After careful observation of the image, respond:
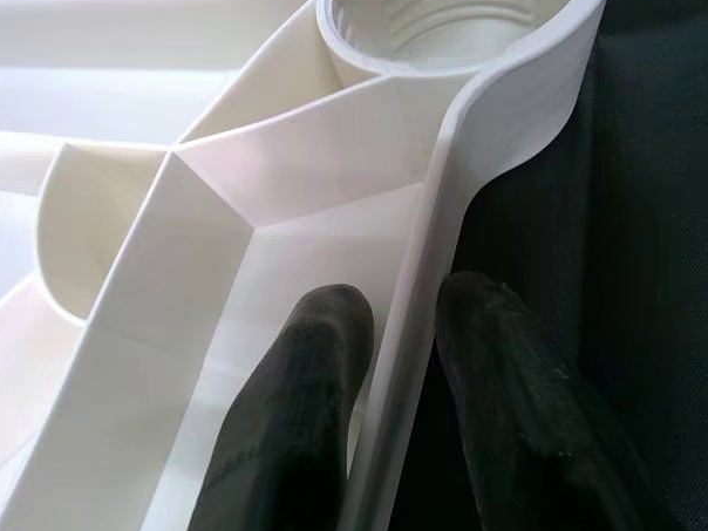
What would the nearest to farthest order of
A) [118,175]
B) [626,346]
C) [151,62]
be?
[626,346] < [118,175] < [151,62]

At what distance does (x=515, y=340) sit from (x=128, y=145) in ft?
0.363

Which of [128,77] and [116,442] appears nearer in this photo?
[116,442]

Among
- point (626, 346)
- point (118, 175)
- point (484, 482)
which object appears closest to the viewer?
point (484, 482)

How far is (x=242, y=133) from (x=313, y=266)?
0.043 meters

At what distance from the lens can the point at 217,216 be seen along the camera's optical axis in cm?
13.7

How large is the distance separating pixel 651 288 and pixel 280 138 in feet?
0.304

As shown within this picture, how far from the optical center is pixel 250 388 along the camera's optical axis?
69 mm

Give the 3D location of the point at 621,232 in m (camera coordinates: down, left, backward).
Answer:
(-0.008, -0.065, -0.115)

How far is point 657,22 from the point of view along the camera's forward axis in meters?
0.136

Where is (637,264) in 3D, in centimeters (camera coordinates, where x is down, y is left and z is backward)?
(0.0, -6.6, -11.1)

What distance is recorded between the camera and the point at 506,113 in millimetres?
103

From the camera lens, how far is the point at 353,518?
68 millimetres

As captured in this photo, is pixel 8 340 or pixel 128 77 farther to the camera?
pixel 128 77

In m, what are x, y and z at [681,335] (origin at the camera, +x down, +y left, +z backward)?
(0.015, -0.070, -0.102)

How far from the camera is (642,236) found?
0.374 feet

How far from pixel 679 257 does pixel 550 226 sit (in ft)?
0.094

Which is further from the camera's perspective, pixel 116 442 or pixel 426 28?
pixel 426 28

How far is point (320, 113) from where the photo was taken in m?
0.111

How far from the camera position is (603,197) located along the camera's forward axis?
120mm

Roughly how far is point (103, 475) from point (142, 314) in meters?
0.037

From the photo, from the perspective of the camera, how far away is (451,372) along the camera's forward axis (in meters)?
0.082

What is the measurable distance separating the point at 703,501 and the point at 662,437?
0.012 meters
